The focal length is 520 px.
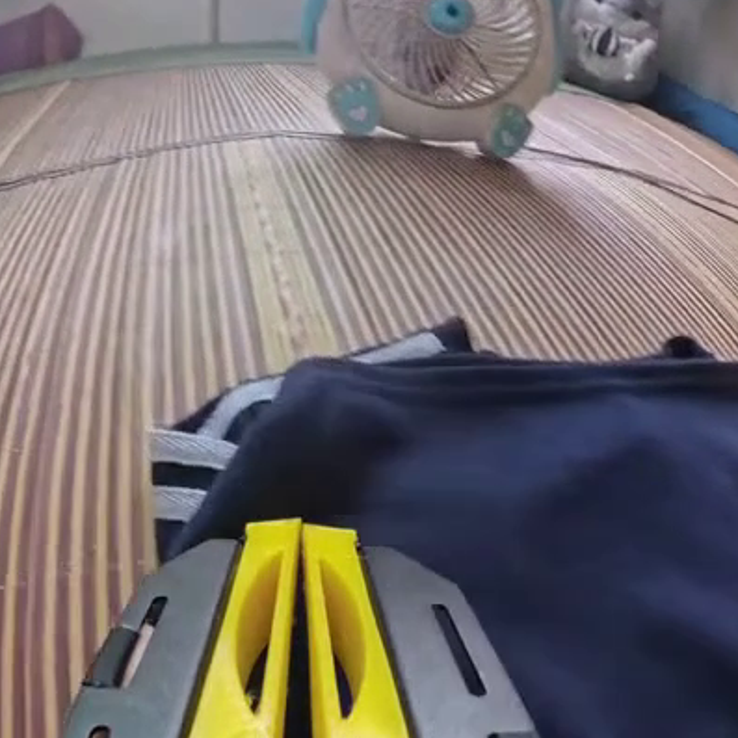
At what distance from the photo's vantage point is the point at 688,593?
235 millimetres

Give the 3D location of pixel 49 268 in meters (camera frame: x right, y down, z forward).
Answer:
(-0.247, -0.097, 0.379)

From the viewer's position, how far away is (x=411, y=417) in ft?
0.883

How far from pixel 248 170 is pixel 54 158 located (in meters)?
0.300

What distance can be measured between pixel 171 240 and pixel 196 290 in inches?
3.33

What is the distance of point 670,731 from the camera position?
180mm

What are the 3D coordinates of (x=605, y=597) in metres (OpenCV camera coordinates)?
(0.119, 0.103, 0.226)

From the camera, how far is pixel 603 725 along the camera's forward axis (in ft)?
0.586

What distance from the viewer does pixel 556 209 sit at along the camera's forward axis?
0.587 m

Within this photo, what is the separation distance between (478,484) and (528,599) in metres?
0.063

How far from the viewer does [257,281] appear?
1.205 feet

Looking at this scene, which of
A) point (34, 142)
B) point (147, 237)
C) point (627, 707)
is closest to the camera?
point (627, 707)

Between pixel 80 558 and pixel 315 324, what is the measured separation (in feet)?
0.655

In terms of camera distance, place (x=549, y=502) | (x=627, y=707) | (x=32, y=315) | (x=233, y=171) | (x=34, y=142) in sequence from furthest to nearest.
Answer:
(x=34, y=142), (x=233, y=171), (x=32, y=315), (x=549, y=502), (x=627, y=707)

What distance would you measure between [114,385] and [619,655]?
0.986ft

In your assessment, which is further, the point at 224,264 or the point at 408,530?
the point at 224,264

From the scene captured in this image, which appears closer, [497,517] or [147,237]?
[497,517]

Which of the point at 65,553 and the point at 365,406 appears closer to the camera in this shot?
the point at 65,553

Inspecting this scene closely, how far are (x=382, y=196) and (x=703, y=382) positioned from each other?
32.8cm

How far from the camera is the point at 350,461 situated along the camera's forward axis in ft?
0.772

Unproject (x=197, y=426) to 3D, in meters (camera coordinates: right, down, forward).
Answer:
(-0.082, 0.025, 0.244)

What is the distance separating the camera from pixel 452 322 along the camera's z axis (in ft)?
1.034

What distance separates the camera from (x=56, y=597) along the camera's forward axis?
18.2 cm
